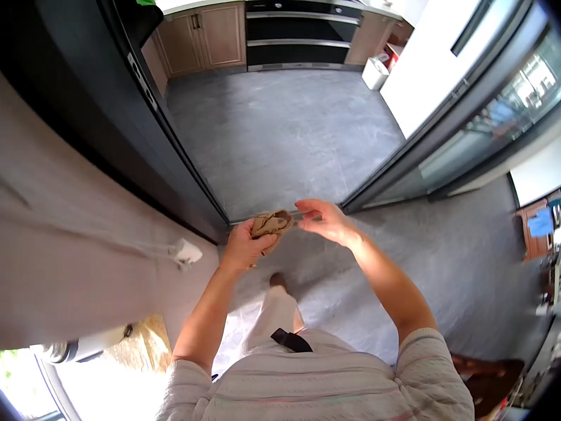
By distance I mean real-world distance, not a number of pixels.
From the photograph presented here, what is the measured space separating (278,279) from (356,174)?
83.3 centimetres

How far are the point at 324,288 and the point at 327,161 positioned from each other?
2.636 ft

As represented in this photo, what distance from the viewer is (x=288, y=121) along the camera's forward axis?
1.441 metres

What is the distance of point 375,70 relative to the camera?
1421mm

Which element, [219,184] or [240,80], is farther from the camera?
[240,80]

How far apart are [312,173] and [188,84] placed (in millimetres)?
1203

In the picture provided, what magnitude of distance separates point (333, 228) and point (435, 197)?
1444mm

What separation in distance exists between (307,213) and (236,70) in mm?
1580

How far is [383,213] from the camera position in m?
1.304

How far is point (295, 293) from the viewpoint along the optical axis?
1153 millimetres

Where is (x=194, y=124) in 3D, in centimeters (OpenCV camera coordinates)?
(-61.7, -61.6, 138.4)

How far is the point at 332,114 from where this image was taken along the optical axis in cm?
144.2

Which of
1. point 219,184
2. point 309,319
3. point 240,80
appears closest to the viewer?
point 309,319

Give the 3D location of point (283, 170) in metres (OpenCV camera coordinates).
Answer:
(0.017, -0.251, 1.351)

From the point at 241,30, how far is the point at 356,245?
158.2cm

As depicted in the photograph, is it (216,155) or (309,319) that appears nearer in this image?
(309,319)

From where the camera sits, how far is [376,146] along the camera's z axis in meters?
1.411

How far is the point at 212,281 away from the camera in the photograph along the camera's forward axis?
0.334 meters

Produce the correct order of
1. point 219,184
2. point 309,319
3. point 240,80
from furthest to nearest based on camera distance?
point 240,80 > point 219,184 > point 309,319

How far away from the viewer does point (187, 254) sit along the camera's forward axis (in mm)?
573

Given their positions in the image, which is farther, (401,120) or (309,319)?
(401,120)

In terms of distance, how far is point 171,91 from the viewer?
1.377 meters

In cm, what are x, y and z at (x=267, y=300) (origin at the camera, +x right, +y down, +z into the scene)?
(-4.8, 34.1, 77.0)
